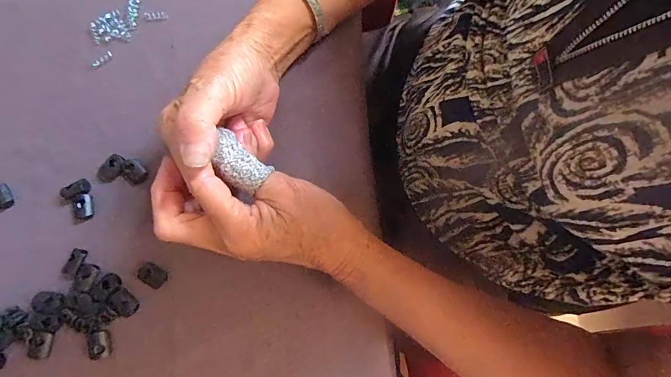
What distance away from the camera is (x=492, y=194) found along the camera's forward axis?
0.279 meters

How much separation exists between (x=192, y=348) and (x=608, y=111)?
31.0cm

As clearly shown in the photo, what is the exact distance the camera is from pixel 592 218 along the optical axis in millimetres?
206

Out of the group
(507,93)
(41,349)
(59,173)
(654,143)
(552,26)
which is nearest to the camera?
(654,143)

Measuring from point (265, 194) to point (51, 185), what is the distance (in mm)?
214

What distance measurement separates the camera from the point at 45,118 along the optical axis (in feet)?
1.050

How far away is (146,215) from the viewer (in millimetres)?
300

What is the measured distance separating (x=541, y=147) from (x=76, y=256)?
0.348 metres

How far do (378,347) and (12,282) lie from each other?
294mm

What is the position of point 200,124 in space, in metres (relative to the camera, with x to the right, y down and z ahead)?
(-0.076, -0.036, 0.205)

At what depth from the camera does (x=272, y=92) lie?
28.4cm

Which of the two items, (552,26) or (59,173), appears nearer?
(552,26)

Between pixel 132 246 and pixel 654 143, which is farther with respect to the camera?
pixel 132 246

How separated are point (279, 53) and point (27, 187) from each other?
0.796 feet

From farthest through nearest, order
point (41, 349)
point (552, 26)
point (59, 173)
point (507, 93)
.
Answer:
point (59, 173), point (41, 349), point (507, 93), point (552, 26)

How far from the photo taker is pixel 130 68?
329 mm

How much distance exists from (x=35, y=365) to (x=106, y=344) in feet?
0.187

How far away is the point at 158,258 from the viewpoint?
0.292 meters

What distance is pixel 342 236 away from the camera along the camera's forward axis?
23.4 cm

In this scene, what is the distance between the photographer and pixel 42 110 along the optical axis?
320 millimetres

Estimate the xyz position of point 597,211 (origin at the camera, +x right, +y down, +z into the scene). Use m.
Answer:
(0.144, 0.013, 0.201)

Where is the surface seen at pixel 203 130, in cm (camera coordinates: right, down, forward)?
(-7.4, -3.3, 20.5)

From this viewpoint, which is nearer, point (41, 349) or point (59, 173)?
point (41, 349)
